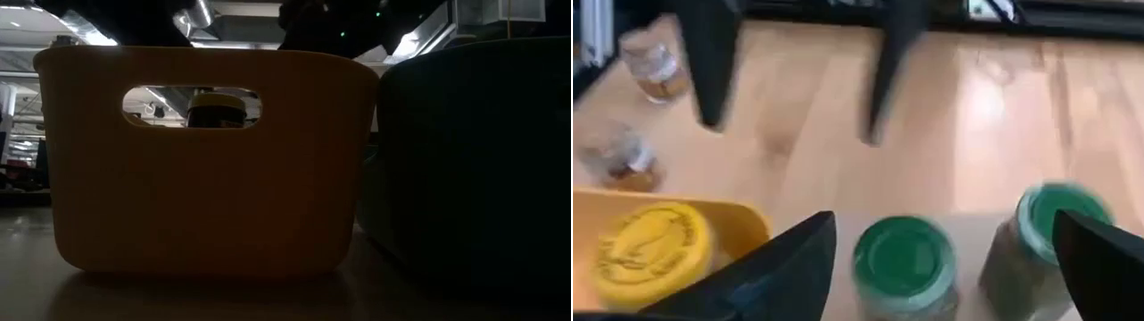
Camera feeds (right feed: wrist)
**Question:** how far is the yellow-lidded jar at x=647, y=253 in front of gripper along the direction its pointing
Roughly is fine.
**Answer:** ~0.05 m.

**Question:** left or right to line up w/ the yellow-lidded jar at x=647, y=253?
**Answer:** Left.

